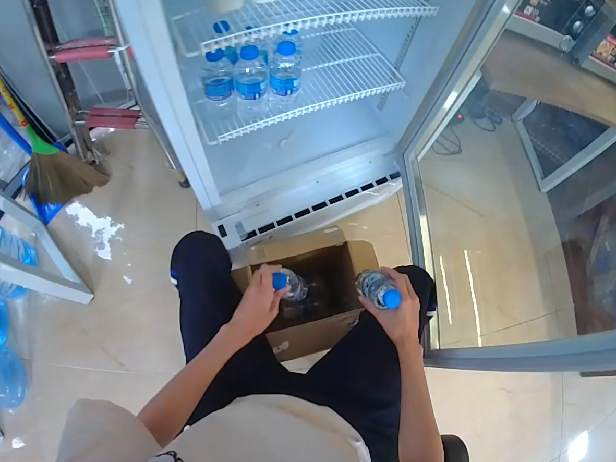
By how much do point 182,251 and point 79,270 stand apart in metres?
0.708

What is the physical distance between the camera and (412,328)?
54.8 centimetres

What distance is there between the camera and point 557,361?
12.28 inches

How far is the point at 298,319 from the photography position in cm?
105.1

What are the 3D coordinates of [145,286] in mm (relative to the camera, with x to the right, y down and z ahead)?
(-576, 198, 1020)

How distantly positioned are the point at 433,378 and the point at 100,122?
4.822ft

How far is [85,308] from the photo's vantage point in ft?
3.102

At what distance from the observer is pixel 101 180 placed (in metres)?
1.113

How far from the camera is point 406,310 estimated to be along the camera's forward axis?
544 millimetres

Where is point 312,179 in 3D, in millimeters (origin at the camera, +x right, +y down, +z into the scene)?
(12, -141, 867)

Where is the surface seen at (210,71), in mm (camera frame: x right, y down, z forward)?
(-172, -286, 504)

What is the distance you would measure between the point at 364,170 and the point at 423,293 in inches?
16.23

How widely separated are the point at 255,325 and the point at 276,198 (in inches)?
15.68

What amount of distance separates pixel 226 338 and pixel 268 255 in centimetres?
28.0

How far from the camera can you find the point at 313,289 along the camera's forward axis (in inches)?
42.19

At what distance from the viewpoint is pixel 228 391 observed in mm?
493

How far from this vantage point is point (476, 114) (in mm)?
1413
